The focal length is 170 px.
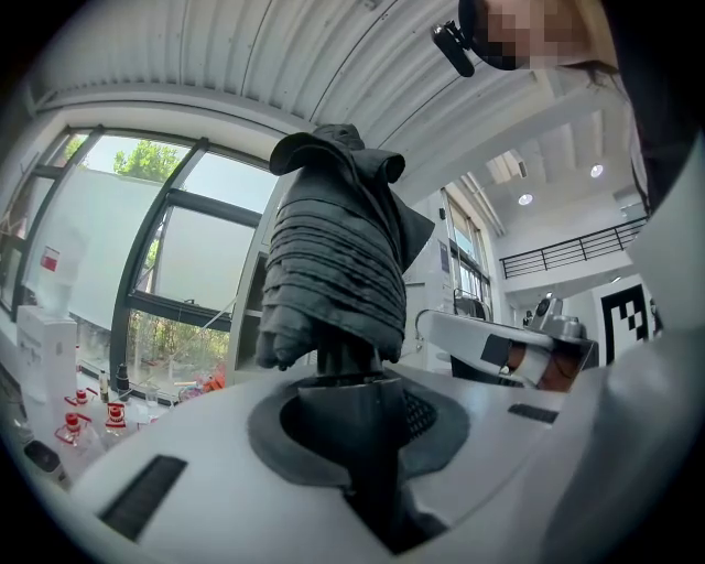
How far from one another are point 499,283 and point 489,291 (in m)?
0.419

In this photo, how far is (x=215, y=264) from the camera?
3.604 feet

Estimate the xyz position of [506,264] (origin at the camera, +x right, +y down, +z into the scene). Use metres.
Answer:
(5.448, -0.596, 4.665)

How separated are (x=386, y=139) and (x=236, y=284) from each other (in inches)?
76.96

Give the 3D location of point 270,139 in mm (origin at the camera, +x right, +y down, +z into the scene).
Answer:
(-738, -1277, 1125)

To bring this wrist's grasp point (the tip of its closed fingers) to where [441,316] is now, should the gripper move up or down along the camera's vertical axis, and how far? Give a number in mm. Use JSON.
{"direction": "up", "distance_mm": 26}

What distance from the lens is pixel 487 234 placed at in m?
4.583

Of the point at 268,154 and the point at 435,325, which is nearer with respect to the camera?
the point at 435,325

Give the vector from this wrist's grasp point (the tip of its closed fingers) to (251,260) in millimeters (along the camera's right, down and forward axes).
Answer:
(-366, -128, 424)

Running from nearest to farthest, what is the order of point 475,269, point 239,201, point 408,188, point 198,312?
1. point 198,312
2. point 239,201
3. point 408,188
4. point 475,269

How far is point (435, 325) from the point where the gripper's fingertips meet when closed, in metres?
0.061

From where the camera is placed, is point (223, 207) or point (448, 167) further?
point (448, 167)

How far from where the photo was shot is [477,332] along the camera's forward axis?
0.295 feet

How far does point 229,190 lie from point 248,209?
1.038 ft

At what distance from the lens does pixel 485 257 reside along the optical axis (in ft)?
15.064

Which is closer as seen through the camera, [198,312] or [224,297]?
[198,312]

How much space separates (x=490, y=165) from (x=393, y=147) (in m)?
3.772

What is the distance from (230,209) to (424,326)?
1.563 meters

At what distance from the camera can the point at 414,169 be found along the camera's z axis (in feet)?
5.070

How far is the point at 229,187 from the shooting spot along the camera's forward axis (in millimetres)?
1184

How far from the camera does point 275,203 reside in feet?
2.021

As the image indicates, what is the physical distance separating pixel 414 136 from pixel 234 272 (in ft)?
6.809

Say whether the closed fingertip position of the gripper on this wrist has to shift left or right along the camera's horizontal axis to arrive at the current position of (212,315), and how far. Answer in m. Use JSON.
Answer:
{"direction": "left", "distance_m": 1.001}

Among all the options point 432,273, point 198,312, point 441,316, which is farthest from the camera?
point 432,273

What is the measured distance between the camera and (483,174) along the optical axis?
130.29 inches

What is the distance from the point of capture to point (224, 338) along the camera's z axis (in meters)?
0.984

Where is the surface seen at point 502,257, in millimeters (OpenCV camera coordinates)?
(5415, -885, 4778)
